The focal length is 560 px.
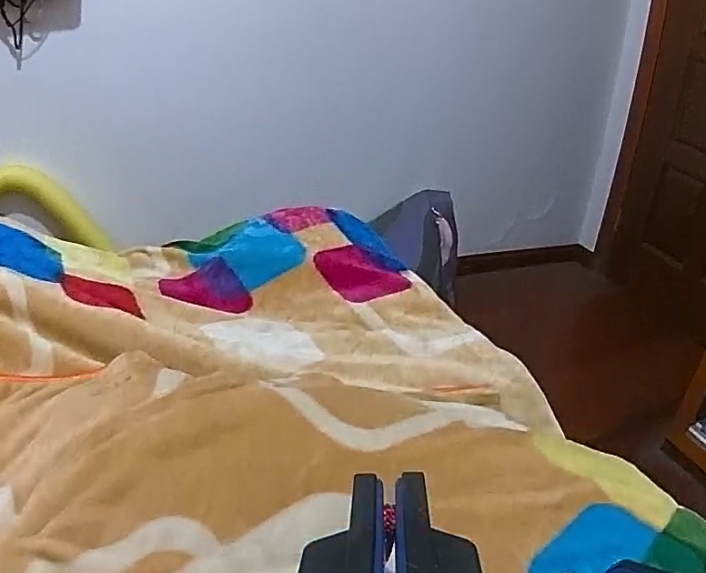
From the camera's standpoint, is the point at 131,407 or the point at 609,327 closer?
the point at 131,407

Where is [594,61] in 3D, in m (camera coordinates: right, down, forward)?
(0.874, -0.864, 1.830)

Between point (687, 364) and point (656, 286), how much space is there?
371 mm

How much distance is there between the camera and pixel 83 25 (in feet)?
3.68

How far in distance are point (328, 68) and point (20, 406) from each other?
1256 mm

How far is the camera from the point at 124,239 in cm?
141.7

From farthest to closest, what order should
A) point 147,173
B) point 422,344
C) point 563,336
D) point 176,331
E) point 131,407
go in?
point 563,336 > point 147,173 > point 422,344 > point 176,331 > point 131,407

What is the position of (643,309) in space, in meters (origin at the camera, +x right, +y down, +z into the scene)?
(1.122, 0.068, 1.963)

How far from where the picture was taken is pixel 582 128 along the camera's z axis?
1.96 meters

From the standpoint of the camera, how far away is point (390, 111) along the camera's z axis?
5.231ft

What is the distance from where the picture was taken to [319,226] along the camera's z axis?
81.6 cm

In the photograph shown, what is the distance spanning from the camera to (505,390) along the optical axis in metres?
0.60

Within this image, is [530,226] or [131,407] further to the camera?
[530,226]

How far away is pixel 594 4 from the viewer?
66.98 inches

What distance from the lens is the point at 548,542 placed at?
0.32 metres

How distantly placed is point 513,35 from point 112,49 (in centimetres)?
120.3

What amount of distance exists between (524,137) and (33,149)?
1.54 metres

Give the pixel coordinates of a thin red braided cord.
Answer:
[388, 519]
